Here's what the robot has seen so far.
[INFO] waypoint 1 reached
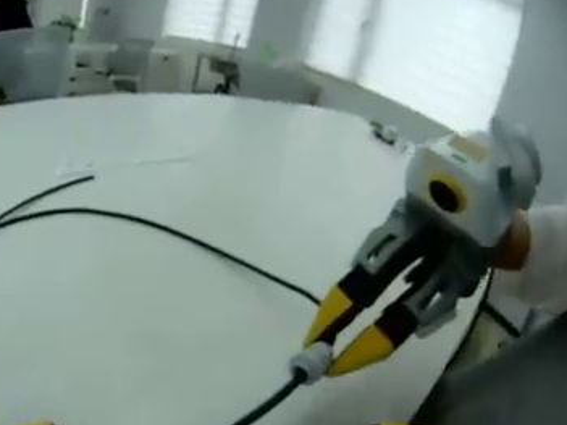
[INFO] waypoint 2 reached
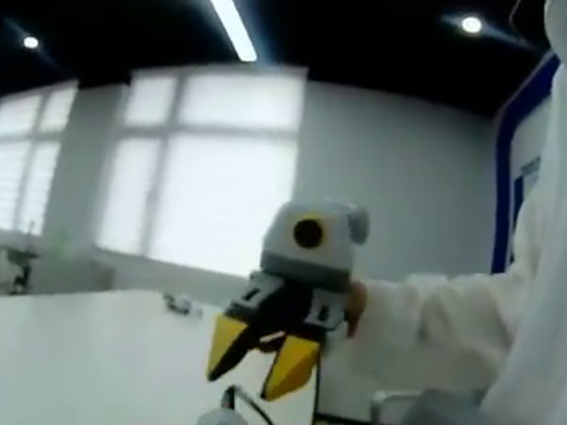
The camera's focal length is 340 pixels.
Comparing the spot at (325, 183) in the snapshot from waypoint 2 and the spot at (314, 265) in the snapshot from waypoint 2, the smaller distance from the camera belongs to the spot at (314, 265) in the snapshot from waypoint 2.
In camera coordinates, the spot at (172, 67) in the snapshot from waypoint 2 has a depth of 2783 mm.
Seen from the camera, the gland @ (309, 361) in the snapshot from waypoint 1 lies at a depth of 207 mm.
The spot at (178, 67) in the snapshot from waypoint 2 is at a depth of 2778 mm.
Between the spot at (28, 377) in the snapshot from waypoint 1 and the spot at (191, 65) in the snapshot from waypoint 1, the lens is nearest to the spot at (28, 377) in the snapshot from waypoint 1.
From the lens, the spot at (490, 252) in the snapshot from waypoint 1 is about 201 mm away.
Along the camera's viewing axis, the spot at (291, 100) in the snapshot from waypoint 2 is 2628 mm out.
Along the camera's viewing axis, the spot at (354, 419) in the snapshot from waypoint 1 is 263 mm out.
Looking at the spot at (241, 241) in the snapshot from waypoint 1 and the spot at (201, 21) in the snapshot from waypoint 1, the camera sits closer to the spot at (241, 241) in the snapshot from waypoint 1.
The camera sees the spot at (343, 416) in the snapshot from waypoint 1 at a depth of 263 mm.
